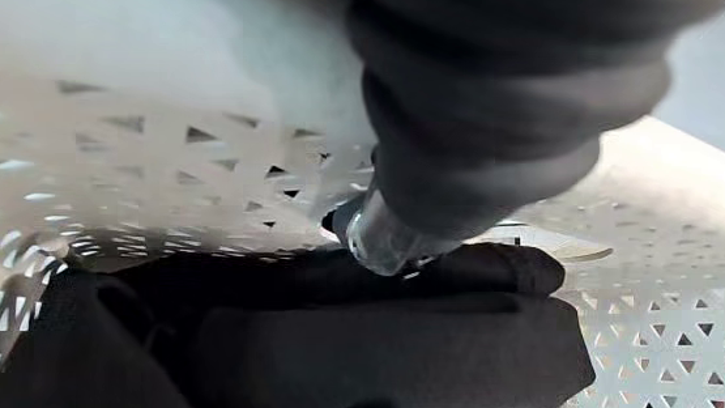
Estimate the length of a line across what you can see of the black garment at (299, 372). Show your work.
Real span ~ 19.3 cm
Edge pixels: (0, 372), (592, 372)
Span in pixels = 592 - 0 = 592 px
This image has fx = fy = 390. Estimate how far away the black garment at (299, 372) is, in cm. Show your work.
Distance = focal length * real span / span in pixels = 390 * 19.3 / 592 = 12.7 cm
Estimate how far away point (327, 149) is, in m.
0.077
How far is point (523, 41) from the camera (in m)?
0.047
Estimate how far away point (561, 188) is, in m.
0.069
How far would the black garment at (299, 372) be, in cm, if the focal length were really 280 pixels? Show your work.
Distance = focal length * real span / span in pixels = 280 * 19.3 / 592 = 9.1 cm
